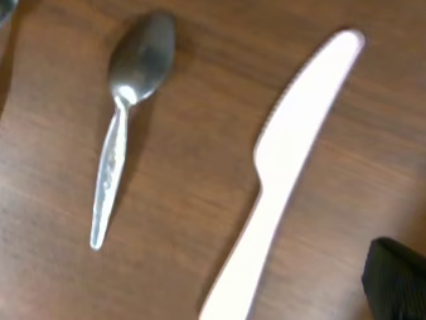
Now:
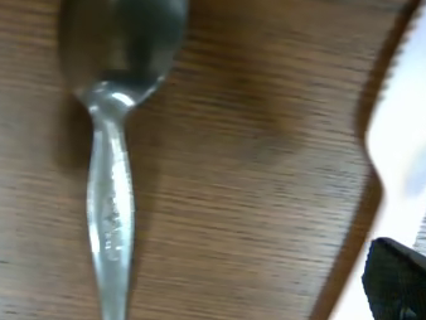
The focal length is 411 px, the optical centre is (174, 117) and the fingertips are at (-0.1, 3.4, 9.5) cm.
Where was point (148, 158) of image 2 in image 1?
[140, 138]
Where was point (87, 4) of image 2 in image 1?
[128, 50]
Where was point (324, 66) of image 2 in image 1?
[238, 109]
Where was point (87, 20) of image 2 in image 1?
[126, 58]
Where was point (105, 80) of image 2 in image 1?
[125, 86]
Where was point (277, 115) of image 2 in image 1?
[210, 131]
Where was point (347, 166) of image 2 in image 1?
[242, 168]
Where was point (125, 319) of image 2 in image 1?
[104, 238]
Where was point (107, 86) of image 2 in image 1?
[125, 89]
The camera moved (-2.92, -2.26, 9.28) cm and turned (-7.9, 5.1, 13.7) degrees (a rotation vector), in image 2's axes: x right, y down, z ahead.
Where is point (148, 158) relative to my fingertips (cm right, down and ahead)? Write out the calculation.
Same point in image 1: (140, 138)
Lens distortion: small
Corrected for the turn = (140, 138) rotated by (7.9, -5.1, -13.7) degrees = (102, 94)
Shift in y = 94 - 158 = -64 px
Pixels from centre = 94 - 117 = -23 px
Depth = (focal length * move down - pixels from centre * move ahead) / shift = (411 * (-2.26) - (-23) * 9.28) / (-64) = (-928.86 - (-213.44)) / (-64) = -715.42 / (-64) = 11.2 cm
Right of the camera = (x - centre x) * depth / focal length = (148 - 174) * 11.2 / 411 = -0.7 cm
Down from the camera = (y - centre y) * depth / focal length = (158 - 117) * 11.2 / 411 = 1.1 cm
From the fingertips = (right, down, depth) - fingertips = (-0.7, 1.1, 11.2) - (-0.1, 3.4, 9.5) = (-0.6, -2.3, 1.7) cm
Would closing now pinch that exact spot? no
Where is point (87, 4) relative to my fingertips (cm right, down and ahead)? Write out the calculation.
Same point in image 1: (128, 50)
Lens distortion: small
Corrected for the turn = (128, 50) rotated by (7.9, -5.1, -13.7) degrees = (66, 7)
Shift in x = 66 - 87 = -21 px
Pixels from centre = 66 - 174 = -108 px
Depth = (focal length * move right - pixels from centre * move ahead) / shift = (411 * (-2.92) - (-108) * 9.28) / (-21) = (-1200.12 - (-1002.24)) / (-21) = -197.88 / (-21) = 9.4 cm
Right of the camera = (x - centre x) * depth / focal length = (87 - 174) * 9.4 / 411 = -2.0 cm
Down from the camera = (y - centre y) * depth / focal length = (4 - 117) * 9.4 / 411 = -2.6 cm
From the fingertips = (right, down, depth) - fingertips = (-2.0, -2.6, 9.4) - (-0.1, 3.4, 9.5) = (-1.9, -6.0, -0.1) cm
Would closing now pinch that exact spot? no
